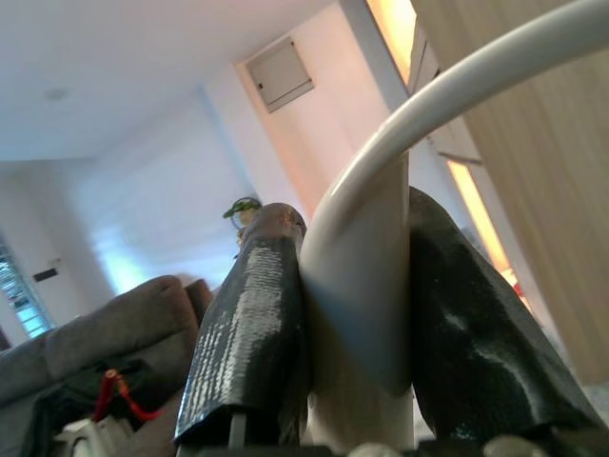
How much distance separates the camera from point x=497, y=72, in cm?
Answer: 8.2 centimetres
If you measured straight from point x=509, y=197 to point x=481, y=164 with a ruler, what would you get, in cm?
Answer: 11.4 centimetres
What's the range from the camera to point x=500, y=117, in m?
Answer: 0.993 metres
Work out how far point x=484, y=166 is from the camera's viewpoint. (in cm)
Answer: 102.7 centimetres
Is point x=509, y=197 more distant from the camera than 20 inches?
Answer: yes
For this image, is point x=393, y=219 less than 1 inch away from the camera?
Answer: no
